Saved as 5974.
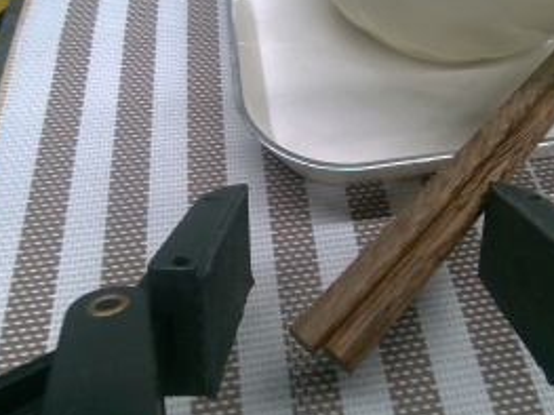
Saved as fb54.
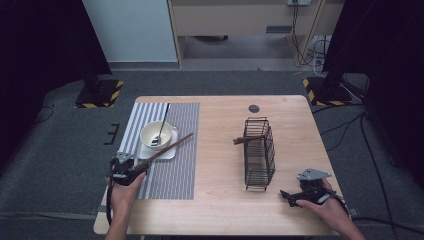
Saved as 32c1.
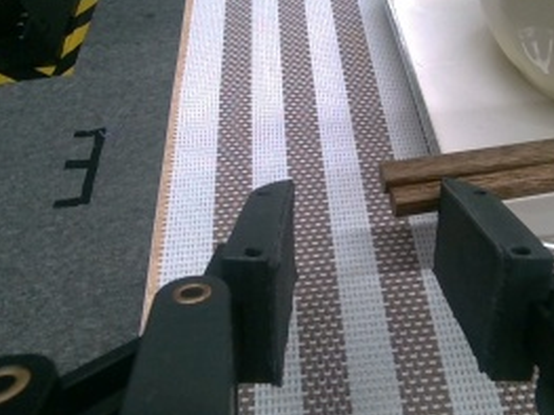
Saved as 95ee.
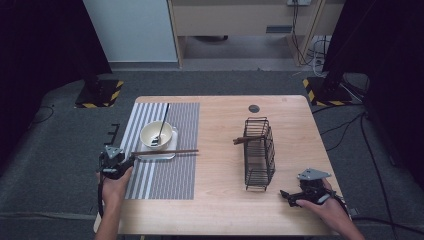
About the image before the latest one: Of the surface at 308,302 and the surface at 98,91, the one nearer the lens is the surface at 308,302.
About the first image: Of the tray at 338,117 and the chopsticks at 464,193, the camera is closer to the chopsticks.
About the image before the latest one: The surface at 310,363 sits 4.4 inches from the camera.
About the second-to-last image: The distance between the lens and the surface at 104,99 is 42.2 inches.
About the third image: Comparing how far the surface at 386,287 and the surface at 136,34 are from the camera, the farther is the surface at 136,34.
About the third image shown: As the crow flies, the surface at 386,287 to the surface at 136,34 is 48.7 inches.
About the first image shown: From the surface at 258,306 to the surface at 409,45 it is 3.6 inches.
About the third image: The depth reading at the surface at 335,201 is 5.4 inches.
